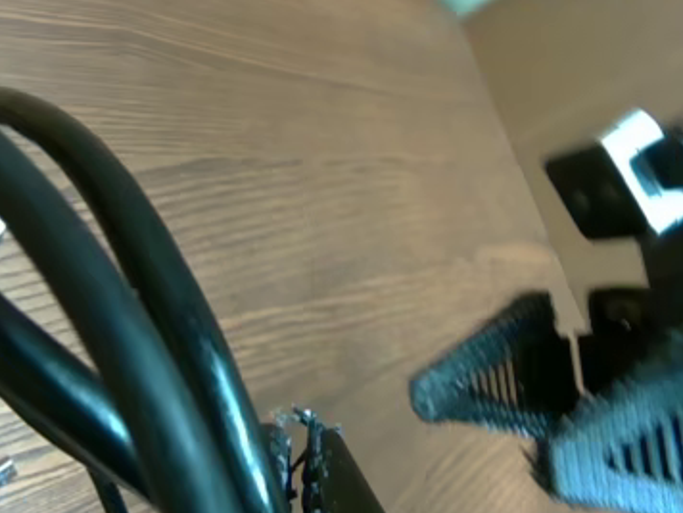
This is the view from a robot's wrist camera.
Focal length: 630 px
Operator: Is point (79, 310) farther from the camera than point (513, 383)? Yes or no?
Robot: No
Operator: which one closer to camera, point (540, 120) or point (162, 306)?
Robot: Point (162, 306)
Operator: How much farther into the scene does point (657, 87) lie than point (344, 331)?
Robot: 30.2 cm
Operator: Estimate the distance between the camera and point (363, 223).
Robot: 58.3 cm
Operator: Roughly how far is point (344, 331) from point (79, 310) in the actual scene?
Robot: 45.6 cm
